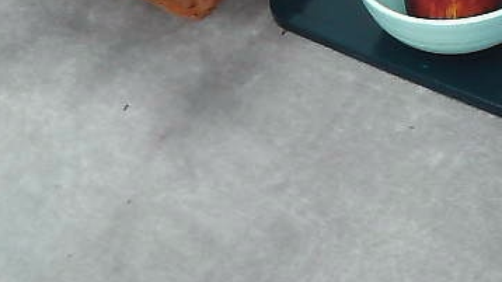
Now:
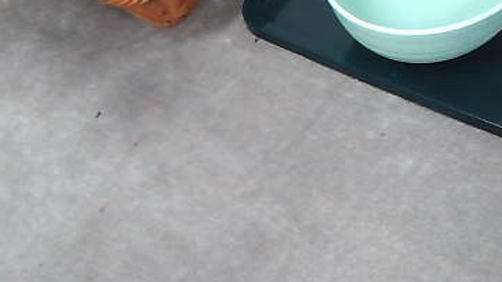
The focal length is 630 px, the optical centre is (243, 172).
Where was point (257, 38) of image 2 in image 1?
[284, 30]
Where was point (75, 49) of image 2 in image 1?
[102, 42]
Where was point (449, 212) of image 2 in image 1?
[480, 206]
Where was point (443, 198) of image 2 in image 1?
[474, 192]
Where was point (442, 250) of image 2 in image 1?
[472, 245]
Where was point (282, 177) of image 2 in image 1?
[309, 170]
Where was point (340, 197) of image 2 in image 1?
[367, 190]
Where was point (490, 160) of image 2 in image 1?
out of view
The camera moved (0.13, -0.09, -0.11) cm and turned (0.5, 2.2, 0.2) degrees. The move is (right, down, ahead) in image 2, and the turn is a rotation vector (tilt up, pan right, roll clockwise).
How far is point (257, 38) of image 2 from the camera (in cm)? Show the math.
Same point in image 1: (284, 30)
Lens distortion: small
With the camera's turn undone = (284, 30) rotated by (-0.5, -2.2, -0.2) degrees = (259, 36)
Parallax in x = 259 - 257 = 2 px, too small to triangulate
Depth ≈ 43.8 cm
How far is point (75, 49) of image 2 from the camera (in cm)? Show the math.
Same point in image 1: (102, 42)
Lens distortion: small
With the camera's turn undone = (102, 42) rotated by (-0.5, -2.2, -0.2) degrees = (76, 47)
Parallax in y = 47 - 49 = -2 px, too small to triangulate
Depth ≈ 48.3 cm
